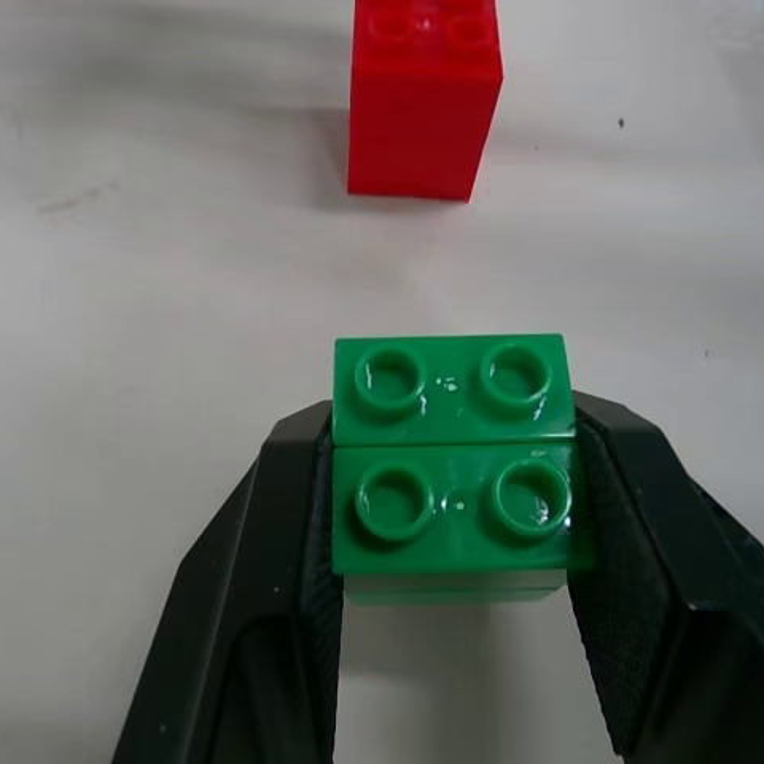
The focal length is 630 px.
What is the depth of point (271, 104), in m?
0.163
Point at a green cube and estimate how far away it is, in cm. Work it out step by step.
Location: (408, 390)
Edges: (333, 393), (571, 387)
Span in the image = √((571 - 333)² + (393 - 387)²) = 238 px
Physical span ≈ 3.3 cm
Distance = focal length × physical span / span in the image = 630 × 3.3 / 238 = 8.7 cm
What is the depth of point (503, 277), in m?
0.146
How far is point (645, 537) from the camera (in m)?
0.064
